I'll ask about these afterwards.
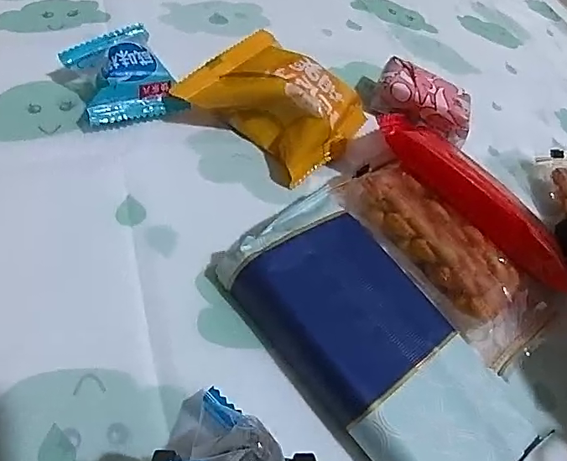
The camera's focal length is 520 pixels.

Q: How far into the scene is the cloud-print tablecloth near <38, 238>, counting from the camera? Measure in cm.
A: 16.9
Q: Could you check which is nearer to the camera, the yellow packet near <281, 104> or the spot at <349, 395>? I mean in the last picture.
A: spot at <349, 395>
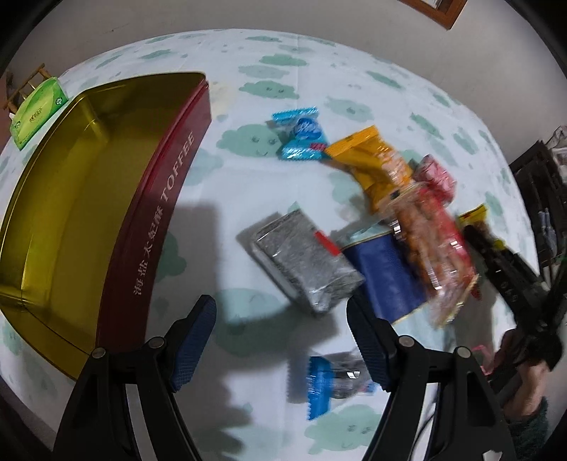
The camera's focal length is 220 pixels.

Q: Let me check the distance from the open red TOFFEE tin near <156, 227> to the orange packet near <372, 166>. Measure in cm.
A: 16.2
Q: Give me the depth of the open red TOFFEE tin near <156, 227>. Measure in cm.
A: 12.1
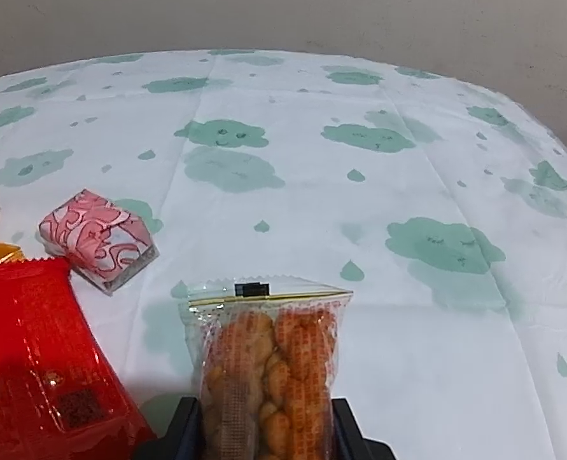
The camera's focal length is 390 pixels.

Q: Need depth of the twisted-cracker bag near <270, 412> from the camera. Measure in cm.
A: 9.5
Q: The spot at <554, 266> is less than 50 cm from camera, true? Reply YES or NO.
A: YES
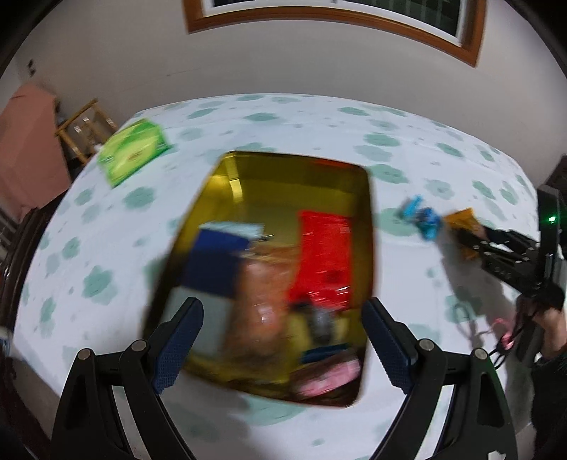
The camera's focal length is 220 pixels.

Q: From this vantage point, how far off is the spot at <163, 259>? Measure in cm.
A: 22.8
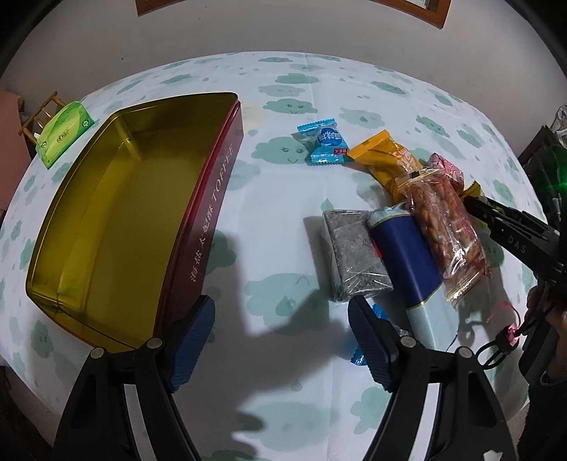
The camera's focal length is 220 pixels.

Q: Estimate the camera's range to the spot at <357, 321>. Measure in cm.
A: 9.6
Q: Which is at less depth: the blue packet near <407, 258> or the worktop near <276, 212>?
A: blue packet
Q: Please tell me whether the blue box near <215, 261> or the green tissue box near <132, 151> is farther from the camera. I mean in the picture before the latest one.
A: green tissue box
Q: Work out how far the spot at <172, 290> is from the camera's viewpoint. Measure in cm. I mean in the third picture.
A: 16.1
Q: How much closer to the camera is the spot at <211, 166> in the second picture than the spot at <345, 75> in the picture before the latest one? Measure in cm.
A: 68.0
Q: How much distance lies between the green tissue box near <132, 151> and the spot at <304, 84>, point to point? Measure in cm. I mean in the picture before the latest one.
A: 98.7
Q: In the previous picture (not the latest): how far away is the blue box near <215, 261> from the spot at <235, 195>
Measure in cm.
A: 12.3
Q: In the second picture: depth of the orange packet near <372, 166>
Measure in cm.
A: 15.6
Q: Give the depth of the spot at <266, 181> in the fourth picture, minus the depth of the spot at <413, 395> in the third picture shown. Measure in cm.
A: 14.3
